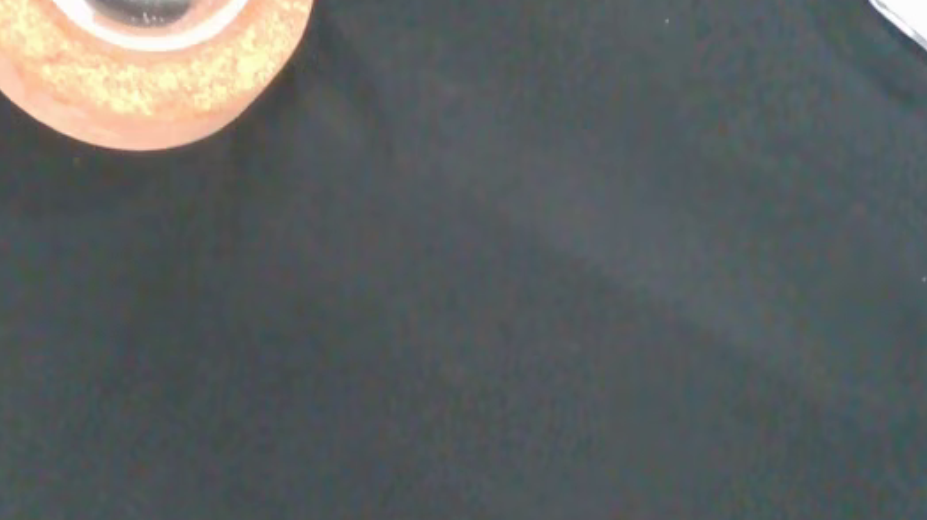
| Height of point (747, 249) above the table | 0.000 metres |
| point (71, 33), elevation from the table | 0.029 metres |
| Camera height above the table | 0.257 metres |
